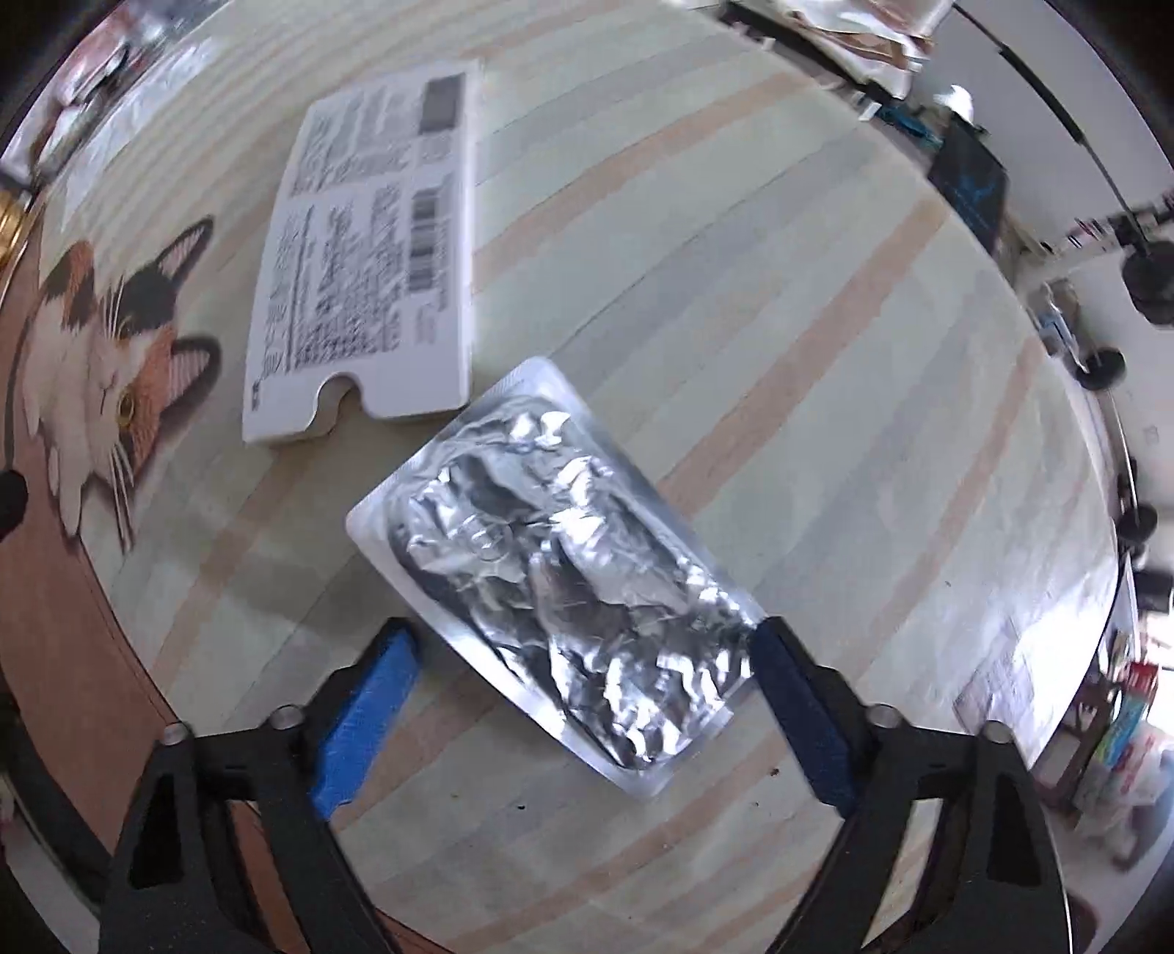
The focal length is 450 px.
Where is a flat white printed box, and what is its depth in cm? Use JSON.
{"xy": [375, 249], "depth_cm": 10.9}
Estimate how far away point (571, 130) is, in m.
0.117
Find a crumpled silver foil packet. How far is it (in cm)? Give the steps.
Pixel: (558, 580)
Edges: (478, 671), (669, 506)
Size in the image = √((669 − 478)² + (671 − 506)²) = 252 px
Physical size ≈ 6.5 cm
Depth = focal length × physical size / size in the image = 450 × 6.5 / 252 = 11.6 cm
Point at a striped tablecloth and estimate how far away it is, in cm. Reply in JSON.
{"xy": [808, 307], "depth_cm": 12.1}
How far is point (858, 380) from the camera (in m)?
0.122
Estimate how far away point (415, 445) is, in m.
0.117
